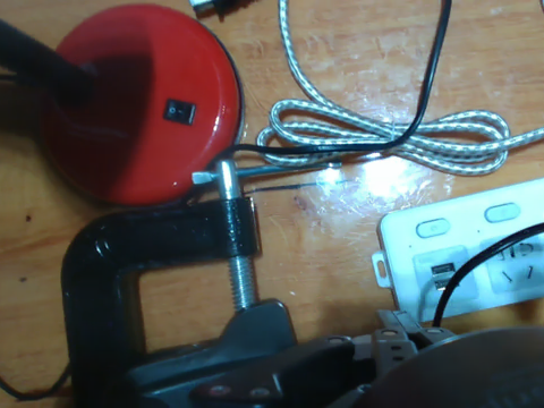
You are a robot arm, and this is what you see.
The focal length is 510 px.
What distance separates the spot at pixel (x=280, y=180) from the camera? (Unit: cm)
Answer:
About 35.9 centimeters from the camera.
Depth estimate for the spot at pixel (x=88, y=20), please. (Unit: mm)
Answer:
Looks like 364 millimeters.
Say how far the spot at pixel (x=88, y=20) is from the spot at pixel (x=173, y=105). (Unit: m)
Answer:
They're about 0.088 meters apart.
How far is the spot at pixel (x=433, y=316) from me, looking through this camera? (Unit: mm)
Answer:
Roughly 311 millimeters.
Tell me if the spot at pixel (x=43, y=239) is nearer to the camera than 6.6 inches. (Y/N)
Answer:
N
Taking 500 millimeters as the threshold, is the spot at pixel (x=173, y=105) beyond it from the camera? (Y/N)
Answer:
N
